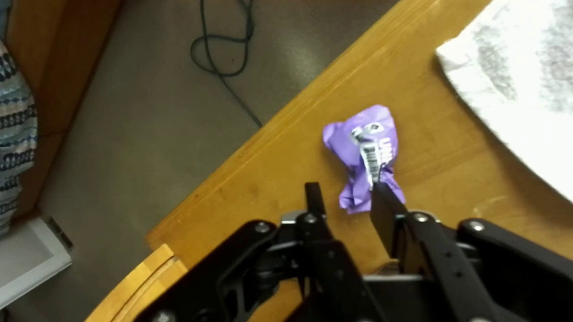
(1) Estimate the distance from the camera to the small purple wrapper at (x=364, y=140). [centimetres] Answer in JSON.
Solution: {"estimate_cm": 20.5}
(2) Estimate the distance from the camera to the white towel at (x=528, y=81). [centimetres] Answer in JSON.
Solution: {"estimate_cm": 16.8}
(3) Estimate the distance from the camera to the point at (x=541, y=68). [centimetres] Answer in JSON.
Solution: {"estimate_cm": 16.4}
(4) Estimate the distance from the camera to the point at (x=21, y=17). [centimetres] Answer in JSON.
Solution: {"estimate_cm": 98.9}
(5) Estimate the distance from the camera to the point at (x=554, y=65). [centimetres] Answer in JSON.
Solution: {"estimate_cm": 16.1}
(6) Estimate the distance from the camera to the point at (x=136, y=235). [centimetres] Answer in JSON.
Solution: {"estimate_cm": 199.6}
